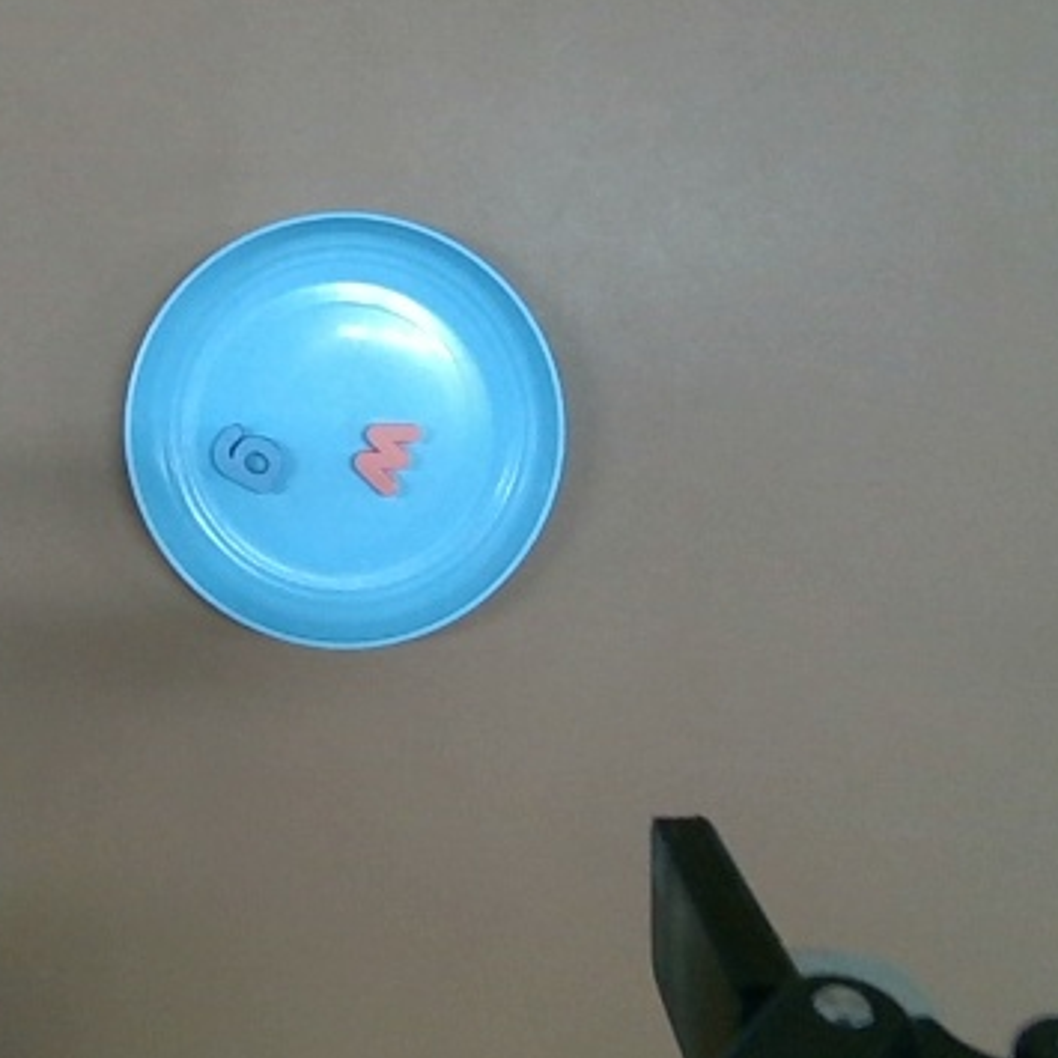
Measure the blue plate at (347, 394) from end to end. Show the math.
Real span ≈ 19.6 cm
Edge pixels: (191, 276), (499, 584)
Span in the image = √((499 − 191)² + (584 − 276)²) = 436 px
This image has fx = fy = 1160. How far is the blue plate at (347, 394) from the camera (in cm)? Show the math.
Distance = focal length × real span ÷ span in the image = 1160 × 19.6 ÷ 436 = 52.1 cm
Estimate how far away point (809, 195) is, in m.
0.536
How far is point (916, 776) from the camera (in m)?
0.560
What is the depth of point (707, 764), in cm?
55.8
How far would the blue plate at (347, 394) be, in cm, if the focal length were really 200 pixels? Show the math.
Distance = focal length × real span ÷ span in the image = 200 × 19.6 ÷ 436 = 9.0 cm
